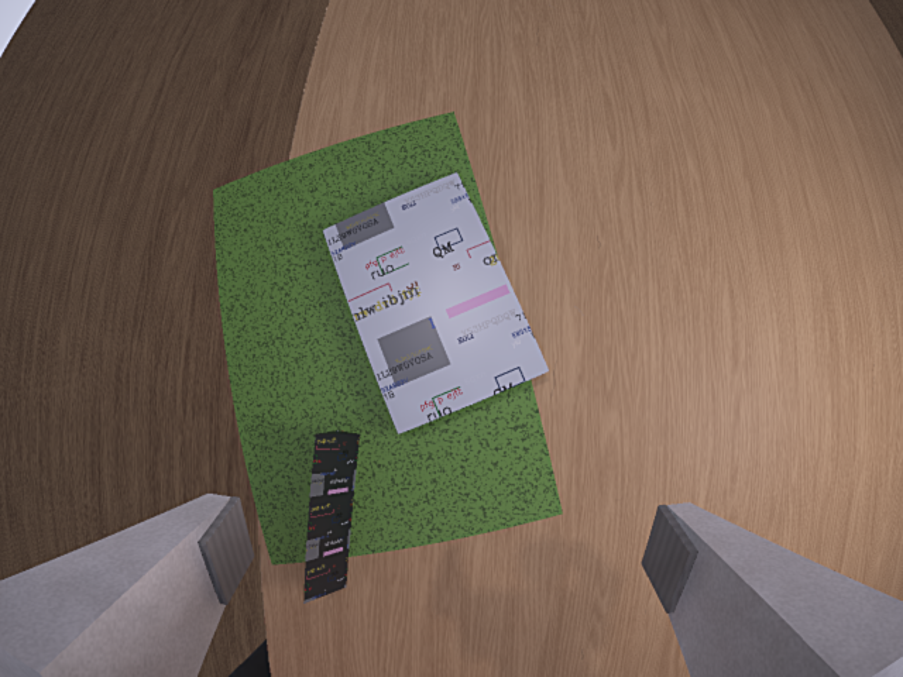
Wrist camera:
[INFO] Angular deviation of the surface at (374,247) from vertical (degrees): 90°
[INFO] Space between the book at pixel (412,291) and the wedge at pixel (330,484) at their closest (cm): 3.7 centimetres
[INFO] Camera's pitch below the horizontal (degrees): 81°
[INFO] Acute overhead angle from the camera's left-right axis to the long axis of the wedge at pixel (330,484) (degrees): 83°
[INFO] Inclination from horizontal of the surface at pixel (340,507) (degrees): 68°
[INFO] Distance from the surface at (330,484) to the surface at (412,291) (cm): 17.6 centimetres
